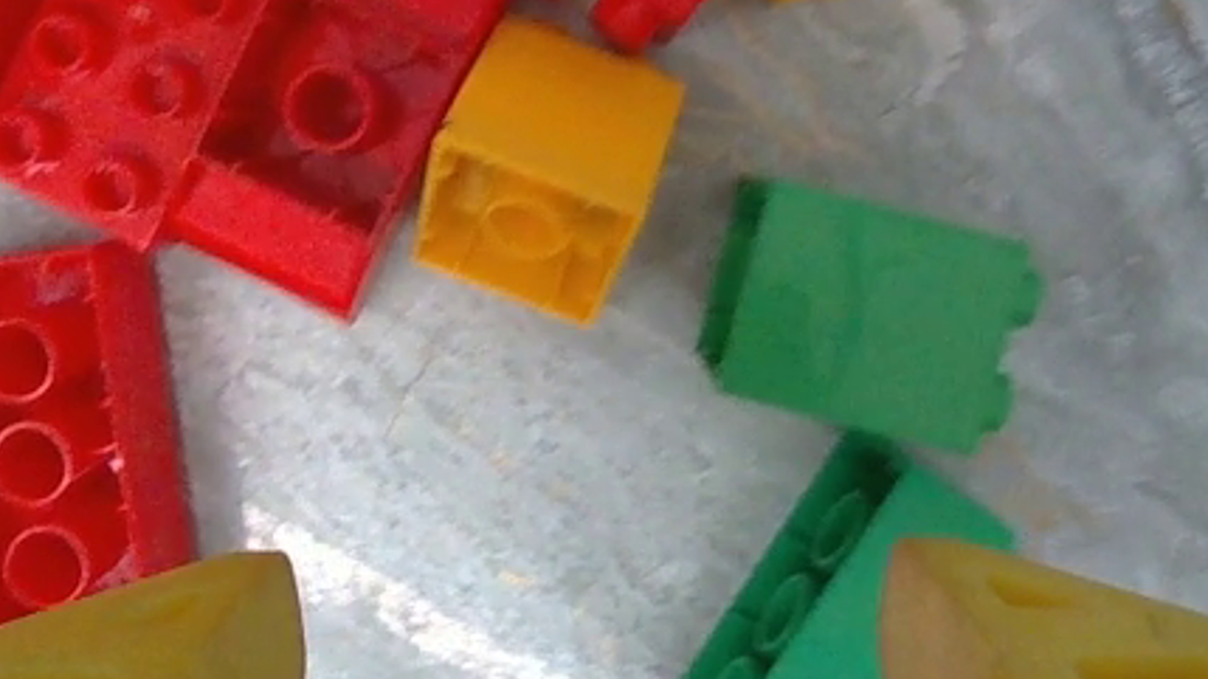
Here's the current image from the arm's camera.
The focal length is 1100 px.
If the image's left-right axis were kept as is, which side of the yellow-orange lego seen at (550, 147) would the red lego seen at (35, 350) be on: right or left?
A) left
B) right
A
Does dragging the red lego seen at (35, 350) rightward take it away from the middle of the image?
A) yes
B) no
B
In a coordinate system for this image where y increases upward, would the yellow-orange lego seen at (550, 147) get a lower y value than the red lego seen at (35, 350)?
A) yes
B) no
B
